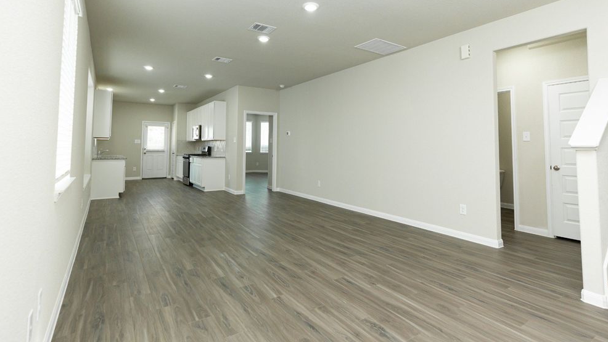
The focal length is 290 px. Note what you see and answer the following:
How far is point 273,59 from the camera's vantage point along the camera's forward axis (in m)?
5.01

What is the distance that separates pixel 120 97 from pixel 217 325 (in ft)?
31.1

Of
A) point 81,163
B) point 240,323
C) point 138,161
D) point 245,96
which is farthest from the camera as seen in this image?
point 138,161

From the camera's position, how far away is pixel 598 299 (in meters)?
2.07

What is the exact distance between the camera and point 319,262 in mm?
2862

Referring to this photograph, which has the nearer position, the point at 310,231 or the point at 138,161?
the point at 310,231

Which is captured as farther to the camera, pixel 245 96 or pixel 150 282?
pixel 245 96

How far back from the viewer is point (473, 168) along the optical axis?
142 inches

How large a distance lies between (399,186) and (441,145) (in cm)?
90

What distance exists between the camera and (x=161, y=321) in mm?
1857

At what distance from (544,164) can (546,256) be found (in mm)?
1444

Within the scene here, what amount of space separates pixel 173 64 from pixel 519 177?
600cm

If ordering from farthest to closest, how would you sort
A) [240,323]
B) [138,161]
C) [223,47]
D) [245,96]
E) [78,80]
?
[138,161] > [245,96] > [223,47] > [78,80] > [240,323]

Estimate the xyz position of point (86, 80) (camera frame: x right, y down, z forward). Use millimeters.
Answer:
(-2767, -1155, 3760)

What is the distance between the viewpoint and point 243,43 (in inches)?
169

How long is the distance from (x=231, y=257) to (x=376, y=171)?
2904 mm

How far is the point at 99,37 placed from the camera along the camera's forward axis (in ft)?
13.7

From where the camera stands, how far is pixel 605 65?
2603mm

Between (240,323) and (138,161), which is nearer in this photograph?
(240,323)

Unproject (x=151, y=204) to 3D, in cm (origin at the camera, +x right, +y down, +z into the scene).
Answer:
(-297, 66, 573)

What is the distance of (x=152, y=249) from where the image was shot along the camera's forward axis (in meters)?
3.20

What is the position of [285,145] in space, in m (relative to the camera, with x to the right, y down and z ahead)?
(-0.47, -0.64, 7.40)

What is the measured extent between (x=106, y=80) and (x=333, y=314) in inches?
290
